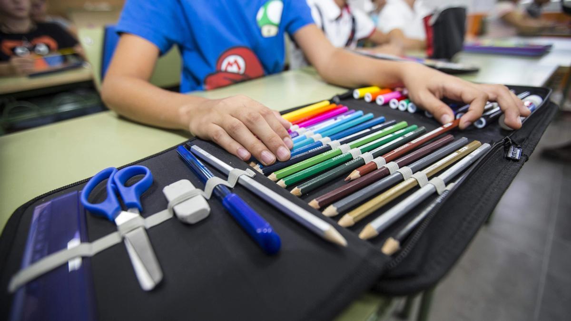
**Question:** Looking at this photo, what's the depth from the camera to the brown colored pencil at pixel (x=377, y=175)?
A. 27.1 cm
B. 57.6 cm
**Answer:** A. 27.1 cm

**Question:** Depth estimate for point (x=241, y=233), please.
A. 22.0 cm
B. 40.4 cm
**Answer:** A. 22.0 cm

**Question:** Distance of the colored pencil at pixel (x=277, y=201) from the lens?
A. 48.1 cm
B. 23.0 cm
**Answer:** B. 23.0 cm

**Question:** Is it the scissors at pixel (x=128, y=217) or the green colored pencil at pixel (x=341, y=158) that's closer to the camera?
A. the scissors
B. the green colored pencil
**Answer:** A. the scissors

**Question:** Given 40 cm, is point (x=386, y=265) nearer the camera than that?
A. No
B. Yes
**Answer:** B. Yes

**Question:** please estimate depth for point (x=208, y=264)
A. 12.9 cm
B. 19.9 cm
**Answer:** B. 19.9 cm

